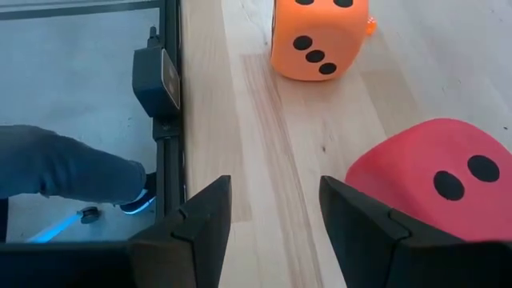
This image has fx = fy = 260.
Input: Does the red die at <437, 192> miss out on being the less distant of it and the orange die at <321, 36> from the lens?
Output: no
Input: Judging sizes from this photo as if everything were the same distance away, would you overestimate or underestimate the size of the orange die at <321, 36> relative to the red die at <437, 192>?
Output: underestimate
Input: With scissors working up from the picture's bottom, which of the red die at <437, 192> or the orange die at <321, 36> do they reach first?
Output: the red die
Input: To make space for a caption beside the orange die at <321, 36>, away from the red die at <437, 192>, should the image be padded on the left or right edge?
Output: left
